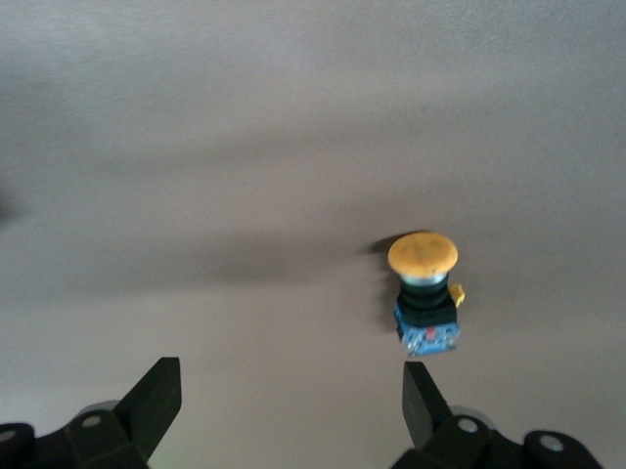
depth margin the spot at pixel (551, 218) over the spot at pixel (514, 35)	1.9 inches
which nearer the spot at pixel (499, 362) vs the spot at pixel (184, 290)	the spot at pixel (184, 290)
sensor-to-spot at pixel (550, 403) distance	12.4 inches
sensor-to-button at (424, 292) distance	8.6 inches
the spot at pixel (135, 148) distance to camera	7.9 inches
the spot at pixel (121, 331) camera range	10.3 inches
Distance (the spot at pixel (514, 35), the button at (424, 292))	5.4 inches
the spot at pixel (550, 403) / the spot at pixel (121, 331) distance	13.5 inches
